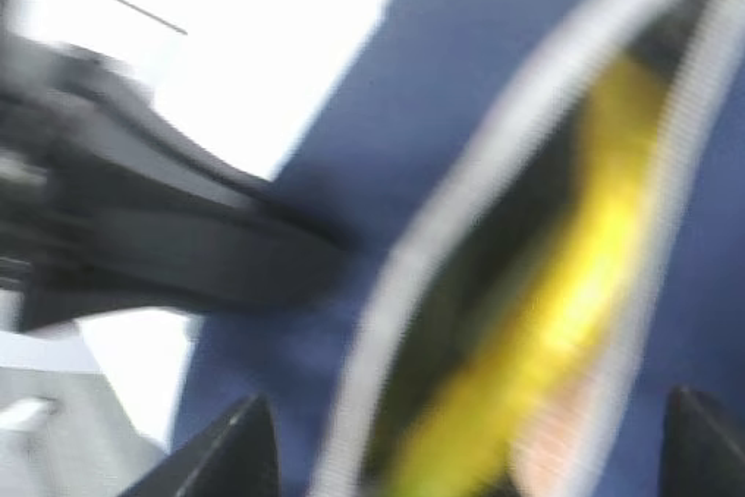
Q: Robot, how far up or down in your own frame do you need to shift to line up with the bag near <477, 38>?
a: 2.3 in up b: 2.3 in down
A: a
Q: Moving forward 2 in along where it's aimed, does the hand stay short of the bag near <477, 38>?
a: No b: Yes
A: b
